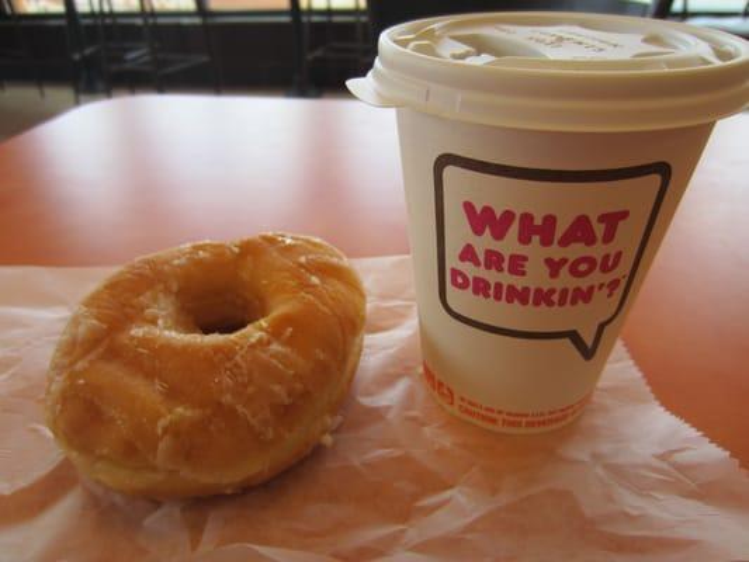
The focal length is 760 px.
Q1. I want to know how far the glazed doughnut is from the camera. In centimetres, please. No need to be exact. Just the number.
A1. 20

Q2. Is it the case that the spot at <724, 267> is closer to the camera than the spot at <516, 204>? Write 1 for yes and 0 for no.
A2. 0

Q3. What's the distance to the spot at <239, 462> from the camera position, in centimetres? No need to be exact. Just the number.
A3. 20

